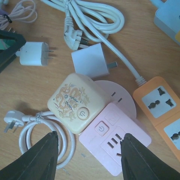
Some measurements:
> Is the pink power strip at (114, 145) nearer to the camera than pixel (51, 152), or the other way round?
pixel (51, 152)
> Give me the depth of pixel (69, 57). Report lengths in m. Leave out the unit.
0.268
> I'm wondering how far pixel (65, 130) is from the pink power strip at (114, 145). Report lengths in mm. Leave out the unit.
127
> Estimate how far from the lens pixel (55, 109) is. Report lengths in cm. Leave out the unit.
17.4
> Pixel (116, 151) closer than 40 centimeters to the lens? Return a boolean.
true
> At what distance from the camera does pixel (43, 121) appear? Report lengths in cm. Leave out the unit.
25.7
